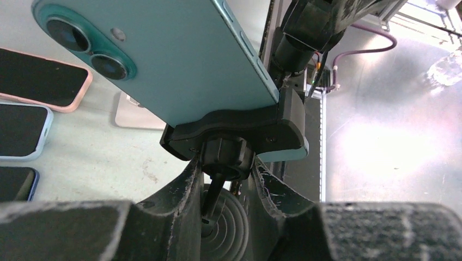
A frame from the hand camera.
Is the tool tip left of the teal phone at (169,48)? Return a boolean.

false

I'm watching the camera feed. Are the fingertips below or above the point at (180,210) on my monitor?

above

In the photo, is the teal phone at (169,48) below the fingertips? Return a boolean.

false

